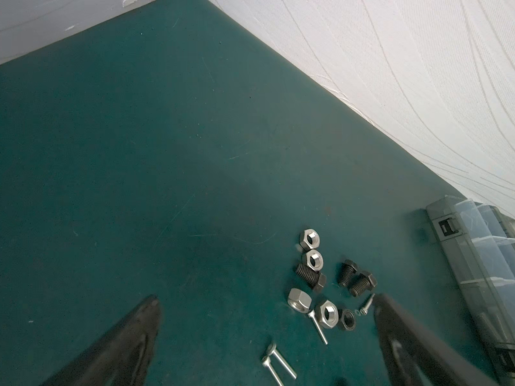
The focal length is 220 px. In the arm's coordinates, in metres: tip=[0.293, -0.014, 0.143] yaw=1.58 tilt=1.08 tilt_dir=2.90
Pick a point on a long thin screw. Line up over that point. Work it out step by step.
Long thin screw: at (270, 351)
Spot straight below the gripper: (200, 322)
Error right in the picture ~ 0.070 m
Error up in the picture ~ -0.023 m
Picture right, in the arm's axes = (cos(yaw), sin(yaw)) = (cos(1.58), sin(1.58)) = (-0.009, 1.000)
Picture up, in the arm's axes = (-sin(yaw), cos(yaw)) = (-1.000, -0.009)
Move = error right * picture right + error up * picture up = 0.070 * (-0.009, 1.000) + (-0.023) * (-1.000, -0.009) = (0.022, 0.070) m
Goal = tip + move = (0.293, -0.014) + (0.022, 0.070) = (0.315, 0.056) m
Distance to move = sqrt(0.022**2 + 0.070**2) = 0.073 m
Already lined up (within 0.02 m)? 0.073 >= 0.02, so no
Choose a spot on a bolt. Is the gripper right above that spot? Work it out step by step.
Bolt: at (350, 267)
Spot straight below the gripper: (200, 322)
Error right in the picture ~ 0.182 m
Error up in the picture ~ 0.058 m
Picture right, in the arm's axes = (cos(yaw), sin(yaw)) = (cos(1.58), sin(1.58)) = (-0.009, 1.000)
Picture up, in the arm's axes = (-sin(yaw), cos(yaw)) = (-1.000, -0.009)
Move = error right * picture right + error up * picture up = 0.182 * (-0.009, 1.000) + 0.058 * (-1.000, -0.009) = (-0.060, 0.181) m
Goal = tip + move = (0.293, -0.014) + (-0.060, 0.181) = (0.233, 0.167) m
Distance to move = sqrt((-0.060)**2 + 0.181**2) = 0.191 m
Lined up (within 0.02 m)? 0.191 >= 0.02, so no
